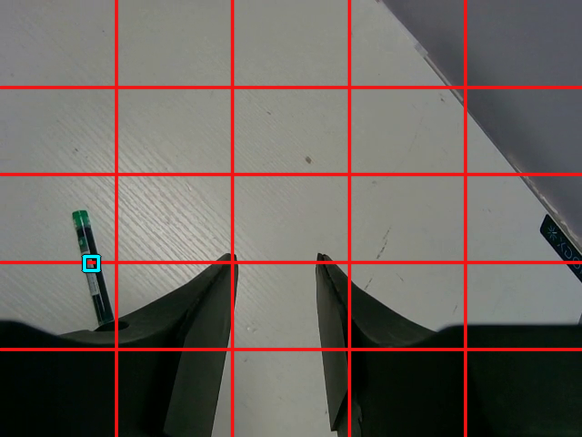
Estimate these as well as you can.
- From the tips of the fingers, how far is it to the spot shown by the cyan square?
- 16.2 centimetres
